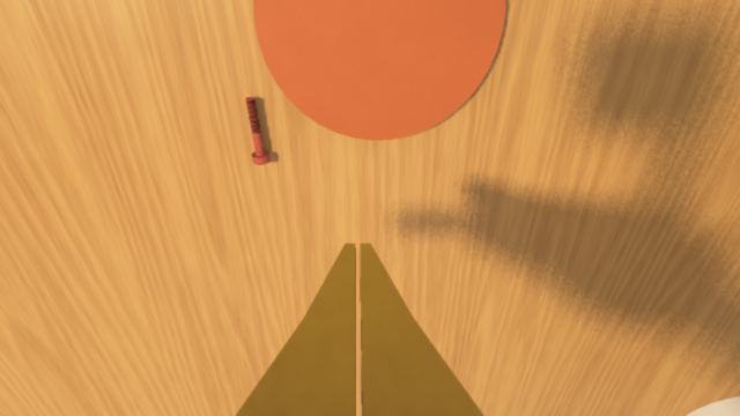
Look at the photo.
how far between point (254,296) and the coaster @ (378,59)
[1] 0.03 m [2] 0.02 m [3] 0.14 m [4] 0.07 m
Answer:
3
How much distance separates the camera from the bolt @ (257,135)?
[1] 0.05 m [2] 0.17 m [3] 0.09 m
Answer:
2
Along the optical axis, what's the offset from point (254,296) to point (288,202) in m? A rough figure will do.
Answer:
-0.03 m
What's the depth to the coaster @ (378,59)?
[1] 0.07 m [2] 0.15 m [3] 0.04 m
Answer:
2
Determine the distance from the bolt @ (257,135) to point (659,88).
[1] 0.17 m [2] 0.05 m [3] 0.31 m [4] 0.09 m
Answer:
1
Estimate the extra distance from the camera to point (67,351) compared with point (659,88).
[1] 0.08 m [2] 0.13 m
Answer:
1
